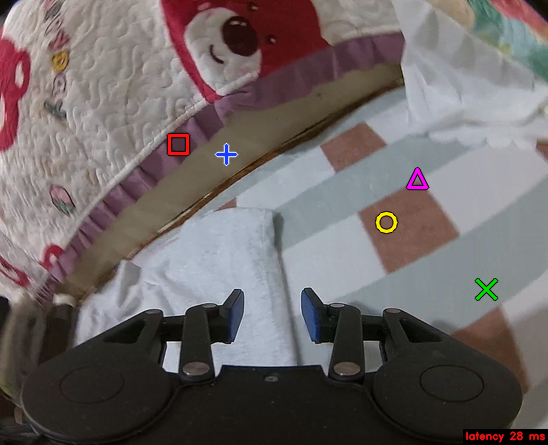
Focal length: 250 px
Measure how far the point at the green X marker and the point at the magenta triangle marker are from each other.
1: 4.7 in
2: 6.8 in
1
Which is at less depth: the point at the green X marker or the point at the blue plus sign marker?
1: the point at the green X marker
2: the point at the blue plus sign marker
1
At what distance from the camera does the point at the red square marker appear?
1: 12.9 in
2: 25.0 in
1
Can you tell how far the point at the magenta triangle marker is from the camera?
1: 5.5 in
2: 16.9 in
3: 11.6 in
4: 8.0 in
4
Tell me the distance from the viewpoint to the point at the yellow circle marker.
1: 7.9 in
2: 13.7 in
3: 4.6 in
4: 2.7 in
1
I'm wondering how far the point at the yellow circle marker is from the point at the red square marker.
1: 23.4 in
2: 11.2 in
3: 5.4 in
2
